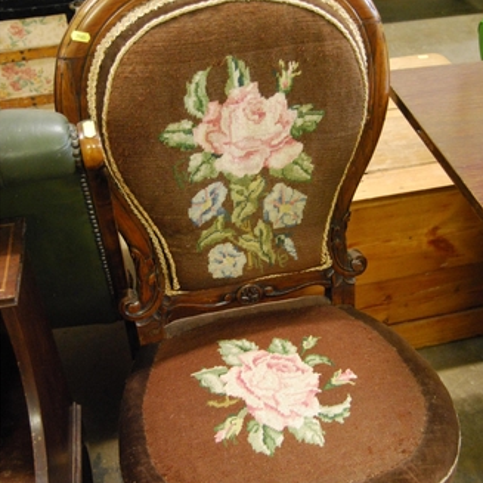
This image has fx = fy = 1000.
(1) How far would I have to move to get from the tapestry seat cushion at pixel (285,437) to the chair back at pixel (225,117) in a straight line? Reply in plain English.
Solution: Straight line: 0.53 m.
